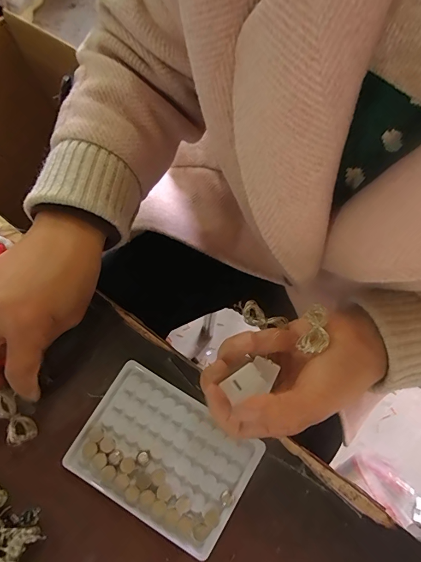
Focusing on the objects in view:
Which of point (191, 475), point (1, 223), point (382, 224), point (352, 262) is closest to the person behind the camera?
point (382, 224)

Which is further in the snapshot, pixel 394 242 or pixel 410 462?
pixel 410 462

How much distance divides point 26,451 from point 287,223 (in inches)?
10.43

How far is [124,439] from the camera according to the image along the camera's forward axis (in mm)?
285

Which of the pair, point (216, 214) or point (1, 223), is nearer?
point (1, 223)

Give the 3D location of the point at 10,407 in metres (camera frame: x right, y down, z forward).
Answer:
(-0.156, 0.099, 0.285)

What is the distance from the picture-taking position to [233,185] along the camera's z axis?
0.922 feet

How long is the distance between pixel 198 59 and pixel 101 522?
0.33 m

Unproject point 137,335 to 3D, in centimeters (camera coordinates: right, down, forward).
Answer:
(-6.2, 4.7, 31.1)

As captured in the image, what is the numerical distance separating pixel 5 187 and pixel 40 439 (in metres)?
0.75

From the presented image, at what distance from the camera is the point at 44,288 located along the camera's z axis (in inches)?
9.92

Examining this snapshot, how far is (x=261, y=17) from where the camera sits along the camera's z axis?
7.35 inches

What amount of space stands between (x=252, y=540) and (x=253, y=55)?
1.054 feet

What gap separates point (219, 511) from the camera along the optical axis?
0.27m

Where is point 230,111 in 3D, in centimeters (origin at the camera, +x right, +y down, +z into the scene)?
(1.3, -10.8, 24.1)

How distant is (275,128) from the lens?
20.6 centimetres

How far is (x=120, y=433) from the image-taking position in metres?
0.29

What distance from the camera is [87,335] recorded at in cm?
31.7

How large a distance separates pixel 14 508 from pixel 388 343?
0.993 feet

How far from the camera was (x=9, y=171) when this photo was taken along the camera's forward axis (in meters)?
0.86

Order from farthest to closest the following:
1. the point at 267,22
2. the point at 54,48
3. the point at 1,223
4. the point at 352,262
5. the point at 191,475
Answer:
the point at 54,48 → the point at 1,223 → the point at 191,475 → the point at 352,262 → the point at 267,22

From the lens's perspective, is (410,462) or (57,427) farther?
(410,462)

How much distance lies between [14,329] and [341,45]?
0.24 metres
